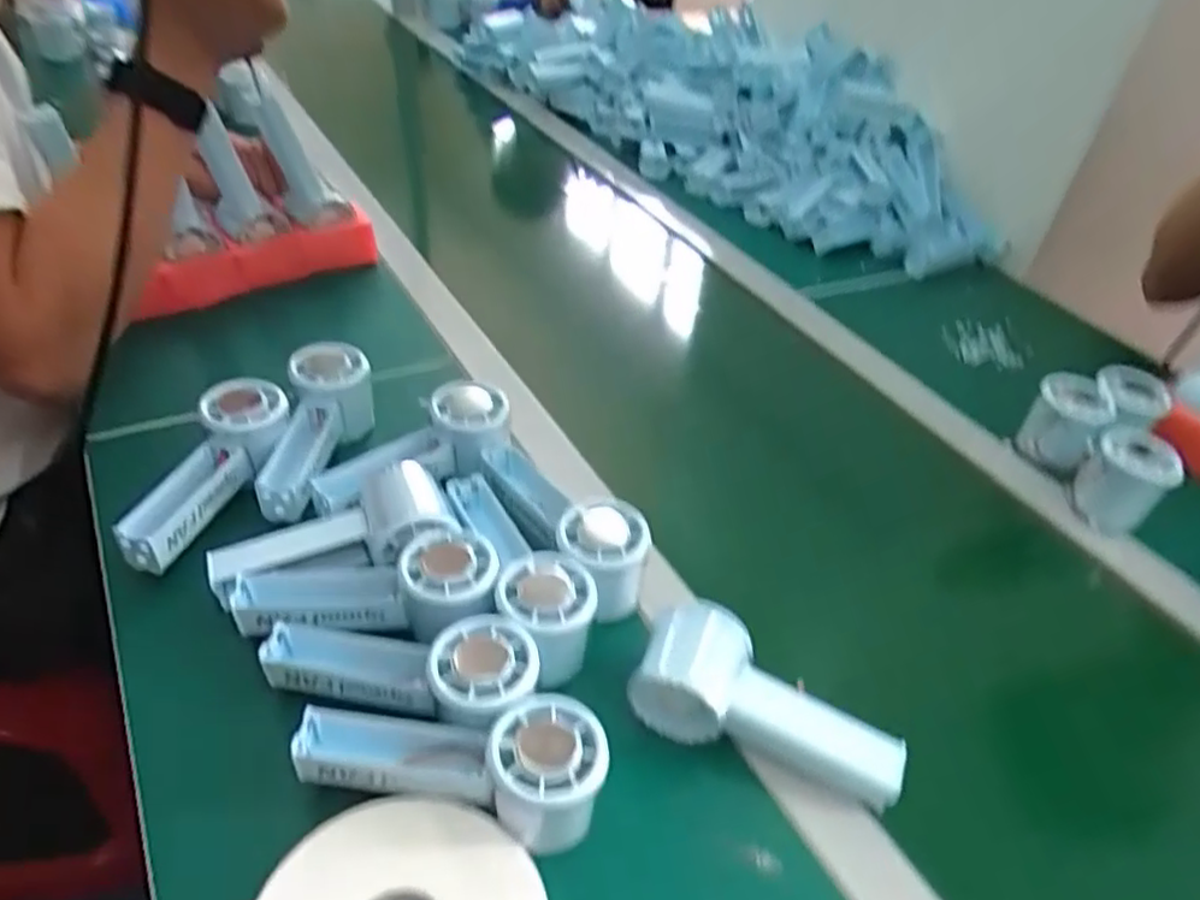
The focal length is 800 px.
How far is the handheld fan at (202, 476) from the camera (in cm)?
53.3
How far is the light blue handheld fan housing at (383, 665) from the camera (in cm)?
43.0
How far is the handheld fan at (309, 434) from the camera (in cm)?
58.2
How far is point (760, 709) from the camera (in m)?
0.424
